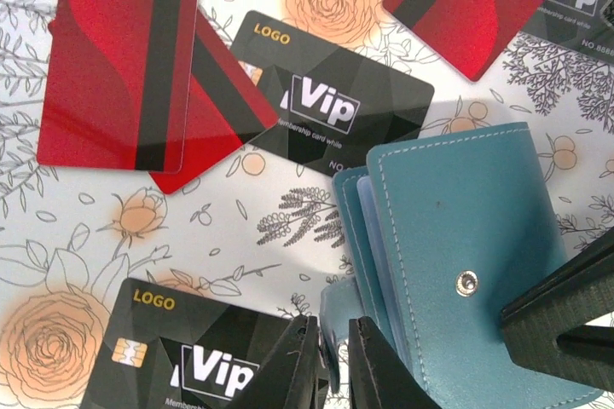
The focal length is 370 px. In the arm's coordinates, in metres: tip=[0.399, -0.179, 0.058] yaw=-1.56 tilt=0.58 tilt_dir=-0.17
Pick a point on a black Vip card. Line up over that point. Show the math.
Black Vip card: pixel (350, 104)
Going straight down, the gripper lands at: (322, 312)
Offset right in the picture ≈ 0.012 m
Offset up in the picture ≈ 0.083 m
Picture right, in the arm's axes = (cos(yaw), sin(yaw)) = (cos(-1.56), sin(-1.56)) = (0.011, -1.000)
Picture up, in the arm's axes = (-sin(yaw), cos(yaw)) = (1.000, 0.011)
Move = offset right × picture right + offset up × picture up = 0.012 × (0.011, -1.000) + 0.083 × (1.000, 0.011) = (0.083, -0.011) m
New position = tip + move = (0.399, -0.179) + (0.083, -0.011) = (0.482, -0.190) m
Length of the move = √(0.083² + (-0.011)²) = 0.084 m
Lined up already (within 0.02 m)? 0.084 ≥ 0.02, so no
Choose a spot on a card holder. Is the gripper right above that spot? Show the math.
Card holder: pixel (473, 243)
Going straight down, the gripper lands at: (322, 312)
Offset right in the picture ≈ 0.050 m
Offset up in the picture ≈ 0.024 m
Picture right, in the arm's axes = (cos(yaw), sin(yaw)) = (cos(-1.56), sin(-1.56)) = (0.011, -1.000)
Picture up, in the arm's axes = (-sin(yaw), cos(yaw)) = (1.000, 0.011)
Move = offset right × picture right + offset up × picture up = 0.050 × (0.011, -1.000) + 0.024 × (1.000, 0.011) = (0.025, -0.050) m
New position = tip + move = (0.399, -0.179) + (0.025, -0.050) = (0.424, -0.229) m
Length of the move = √(0.025² + (-0.050)²) = 0.056 m
Lined up (within 0.02 m)? 0.056 ≥ 0.02, so no
